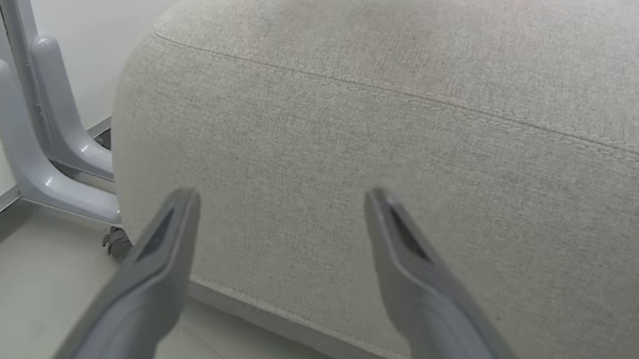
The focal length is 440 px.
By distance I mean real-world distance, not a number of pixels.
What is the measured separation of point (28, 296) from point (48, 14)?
350 mm

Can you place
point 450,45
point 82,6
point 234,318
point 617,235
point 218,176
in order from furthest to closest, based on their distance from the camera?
1. point 82,6
2. point 234,318
3. point 218,176
4. point 450,45
5. point 617,235

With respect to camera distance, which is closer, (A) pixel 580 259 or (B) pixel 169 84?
(A) pixel 580 259

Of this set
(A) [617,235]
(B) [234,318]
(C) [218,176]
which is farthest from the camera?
(B) [234,318]

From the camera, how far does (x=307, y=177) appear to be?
0.992ft

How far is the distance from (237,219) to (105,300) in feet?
0.89

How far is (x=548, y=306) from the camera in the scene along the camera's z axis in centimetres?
28.7

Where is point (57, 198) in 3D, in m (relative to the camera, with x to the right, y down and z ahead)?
(-0.337, 0.024, 0.544)

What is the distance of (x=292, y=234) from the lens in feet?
1.08

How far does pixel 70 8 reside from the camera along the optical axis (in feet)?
1.82

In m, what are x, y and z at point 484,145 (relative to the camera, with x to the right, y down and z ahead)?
(0.097, -0.021, 0.266)

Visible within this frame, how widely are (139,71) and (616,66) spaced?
33.9cm

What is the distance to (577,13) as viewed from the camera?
34.8 centimetres

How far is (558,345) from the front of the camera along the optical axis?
29.9cm

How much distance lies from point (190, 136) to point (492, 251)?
22.2cm

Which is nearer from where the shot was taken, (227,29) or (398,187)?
(398,187)

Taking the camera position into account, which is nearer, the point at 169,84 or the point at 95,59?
the point at 169,84

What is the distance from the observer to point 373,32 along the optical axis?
308 millimetres

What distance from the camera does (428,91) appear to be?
278 millimetres

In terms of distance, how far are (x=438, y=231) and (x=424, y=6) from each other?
0.563 feet

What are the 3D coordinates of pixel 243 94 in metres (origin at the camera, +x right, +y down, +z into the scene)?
(-0.053, -0.059, 0.303)

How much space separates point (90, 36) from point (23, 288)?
35.1 centimetres

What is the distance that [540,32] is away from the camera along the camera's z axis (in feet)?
1.03
